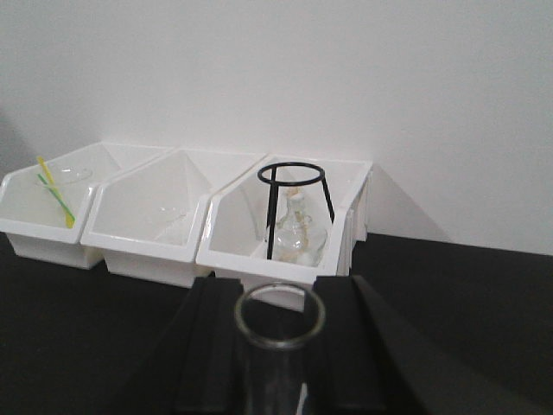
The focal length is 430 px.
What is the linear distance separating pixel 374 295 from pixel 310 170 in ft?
1.434

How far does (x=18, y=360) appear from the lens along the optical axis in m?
0.411

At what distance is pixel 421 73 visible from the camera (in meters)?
0.536

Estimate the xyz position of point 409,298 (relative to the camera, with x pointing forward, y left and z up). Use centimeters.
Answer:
(48.1, -14.9, -11.8)

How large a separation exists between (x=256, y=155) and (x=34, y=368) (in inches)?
15.14

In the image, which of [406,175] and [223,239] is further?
[406,175]

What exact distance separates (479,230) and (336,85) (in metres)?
0.273

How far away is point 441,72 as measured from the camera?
0.528 m

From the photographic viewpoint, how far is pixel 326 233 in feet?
1.756

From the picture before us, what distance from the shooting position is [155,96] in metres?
0.680

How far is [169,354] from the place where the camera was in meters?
0.086

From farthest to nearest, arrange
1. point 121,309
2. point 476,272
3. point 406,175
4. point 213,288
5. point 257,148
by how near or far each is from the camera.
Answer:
1. point 257,148
2. point 406,175
3. point 476,272
4. point 121,309
5. point 213,288

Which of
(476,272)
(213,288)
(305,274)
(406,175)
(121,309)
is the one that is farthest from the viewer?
(406,175)

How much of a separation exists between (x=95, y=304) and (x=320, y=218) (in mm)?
280

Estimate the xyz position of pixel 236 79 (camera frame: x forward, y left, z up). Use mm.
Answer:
(622, 58, 166)

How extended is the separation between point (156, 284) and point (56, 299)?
0.113 m

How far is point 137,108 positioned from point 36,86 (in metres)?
0.209

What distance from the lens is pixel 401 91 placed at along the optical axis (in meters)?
0.552

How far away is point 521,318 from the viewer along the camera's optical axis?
44.5 cm

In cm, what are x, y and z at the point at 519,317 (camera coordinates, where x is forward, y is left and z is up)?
(44.5, -25.1, -12.8)

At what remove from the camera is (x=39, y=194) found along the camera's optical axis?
61.4 centimetres

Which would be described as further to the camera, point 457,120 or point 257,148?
point 257,148

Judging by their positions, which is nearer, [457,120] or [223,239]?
[223,239]
